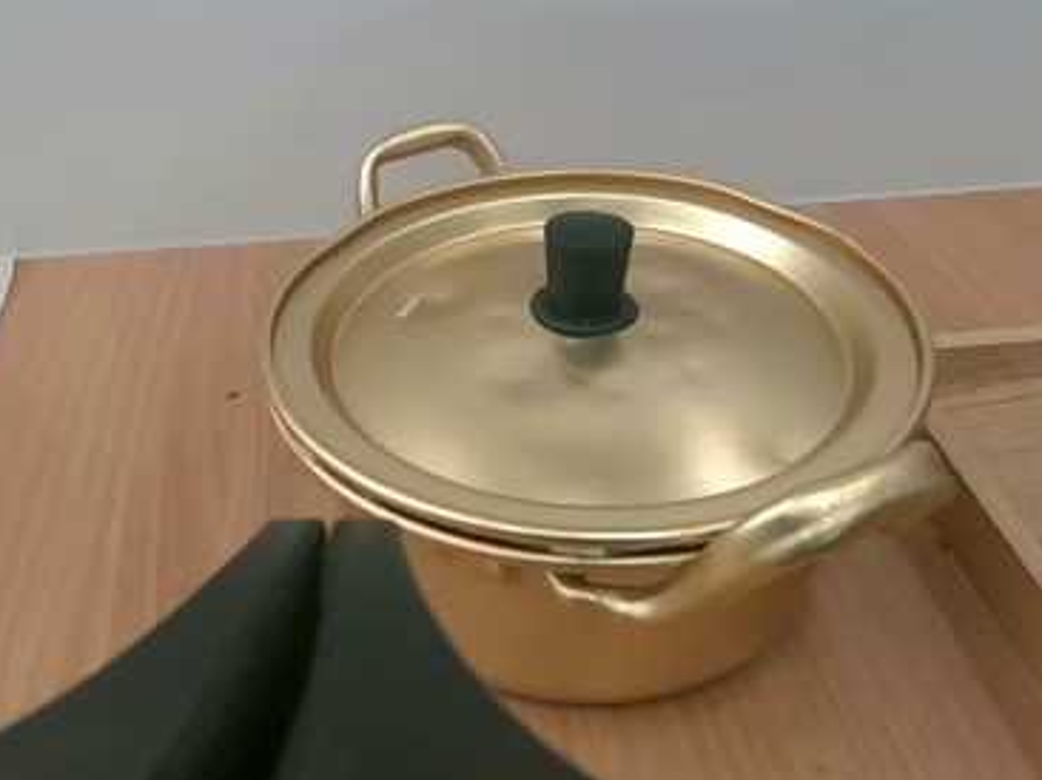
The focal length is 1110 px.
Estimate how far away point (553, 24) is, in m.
0.46
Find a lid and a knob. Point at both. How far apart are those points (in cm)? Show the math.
Lid: at (602, 374), depth ≈ 26.4 cm
Knob: at (587, 274), depth ≈ 27.3 cm
Offset in the image plane ≈ 2.4 cm
Depth offset = 27.3 − 26.4 = 0.9 cm
Total distance = √(offset in the image plane² + depth offset²) = √(2.4² + 0.9²) = 2.6 cm
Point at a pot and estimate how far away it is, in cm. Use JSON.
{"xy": [616, 630], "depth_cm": 24.3}
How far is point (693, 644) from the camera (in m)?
0.25
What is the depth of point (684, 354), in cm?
27.1
